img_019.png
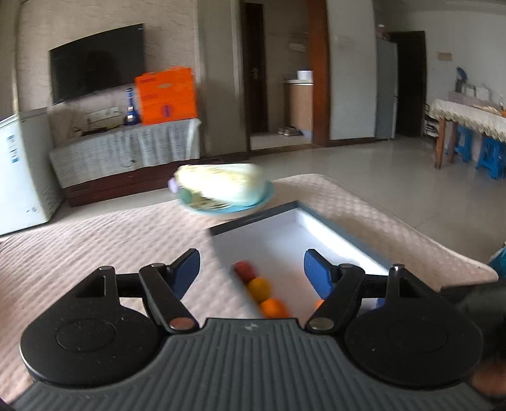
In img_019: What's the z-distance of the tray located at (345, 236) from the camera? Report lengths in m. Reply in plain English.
Along the camera's viewing axis, the tray located at (345, 236) is 0.32 meters out.
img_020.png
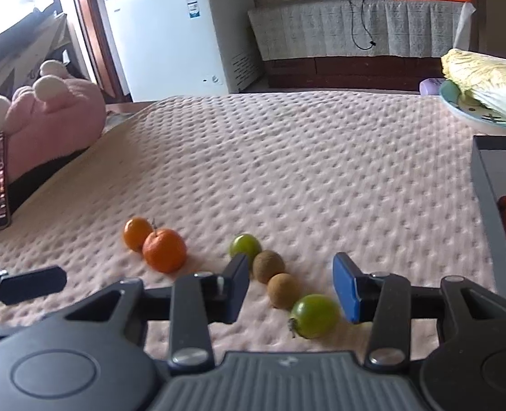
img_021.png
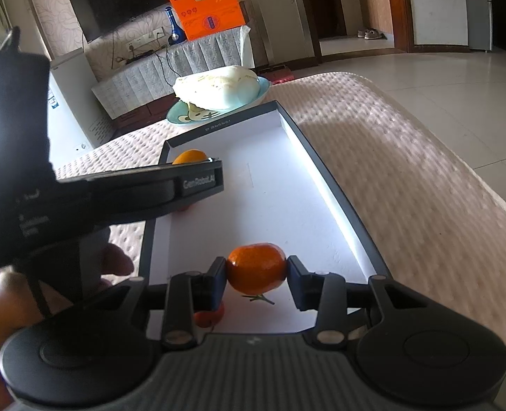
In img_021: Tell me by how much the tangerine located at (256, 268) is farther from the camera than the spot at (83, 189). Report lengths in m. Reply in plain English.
The camera's distance to the tangerine located at (256, 268) is greater than its distance to the spot at (83, 189) by 0.04 meters.
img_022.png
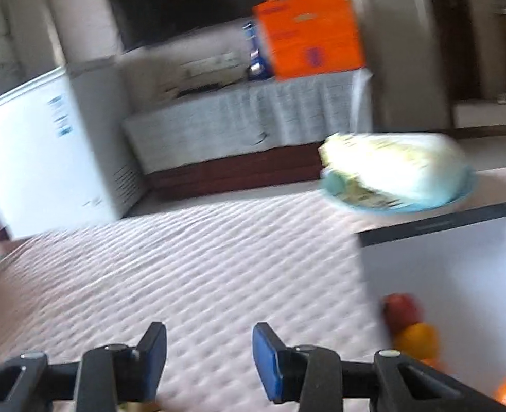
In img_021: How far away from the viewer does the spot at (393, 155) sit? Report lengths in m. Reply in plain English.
Looking through the camera, the spot at (393, 155) is about 0.27 meters away.
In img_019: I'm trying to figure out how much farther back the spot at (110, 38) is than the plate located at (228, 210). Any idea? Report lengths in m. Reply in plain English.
With the plate located at (228, 210) set to zero depth, the spot at (110, 38) sits at 0.93 meters.
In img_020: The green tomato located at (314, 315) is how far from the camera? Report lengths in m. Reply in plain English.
From where the picture was taken, the green tomato located at (314, 315) is about 0.20 meters away.
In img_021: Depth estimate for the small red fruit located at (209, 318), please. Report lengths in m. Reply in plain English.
Along the camera's viewing axis, the small red fruit located at (209, 318) is 0.18 meters out.
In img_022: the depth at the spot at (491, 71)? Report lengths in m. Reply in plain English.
The image puts the spot at (491, 71) at a depth of 2.82 meters.
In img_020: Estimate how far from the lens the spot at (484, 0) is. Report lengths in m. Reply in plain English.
The estimated depth of the spot at (484, 0) from the camera is 1.32 meters.
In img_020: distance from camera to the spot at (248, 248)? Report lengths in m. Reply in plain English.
From where the picture was taken, the spot at (248, 248) is about 0.26 meters away.
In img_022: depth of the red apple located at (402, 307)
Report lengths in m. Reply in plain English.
The camera sees the red apple located at (402, 307) at a depth of 0.25 meters.
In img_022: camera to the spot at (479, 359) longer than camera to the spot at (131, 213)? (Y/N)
N
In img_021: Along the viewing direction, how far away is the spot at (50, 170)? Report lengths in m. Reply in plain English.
The camera sees the spot at (50, 170) at a depth of 0.08 meters.
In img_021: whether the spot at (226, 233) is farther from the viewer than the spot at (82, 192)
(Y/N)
Y
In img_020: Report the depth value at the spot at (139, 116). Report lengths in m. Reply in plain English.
The spot at (139, 116) lies at roughly 0.63 meters from the camera.
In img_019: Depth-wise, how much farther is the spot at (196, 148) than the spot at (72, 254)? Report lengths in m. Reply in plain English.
The depth of the spot at (196, 148) exceeds that of the spot at (72, 254) by 1.37 meters.
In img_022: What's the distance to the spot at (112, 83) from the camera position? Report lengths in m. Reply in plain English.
The spot at (112, 83) sits 2.04 meters from the camera.
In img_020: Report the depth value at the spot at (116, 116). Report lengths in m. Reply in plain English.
In camera coordinates, the spot at (116, 116) has a depth of 0.70 meters.
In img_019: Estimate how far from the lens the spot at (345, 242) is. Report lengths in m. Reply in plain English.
By my estimate, the spot at (345, 242) is 0.33 meters from the camera.
